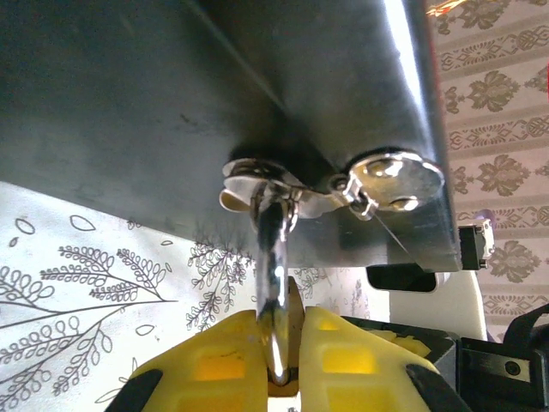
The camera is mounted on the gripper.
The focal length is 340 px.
Of point x=92, y=254 and point x=278, y=326, the shallower in depth is point x=278, y=326.
Measured point to point, point x=267, y=227 and point x=278, y=326 are 2cm apart.
Weighing point x=267, y=227 against point x=164, y=296 for camera distance, the nearer is point x=267, y=227.
Looking through the camera, point x=322, y=208 is about 7cm away.
Depth-wise, of point x=477, y=43 and point x=277, y=45, the nearer is point x=277, y=45.
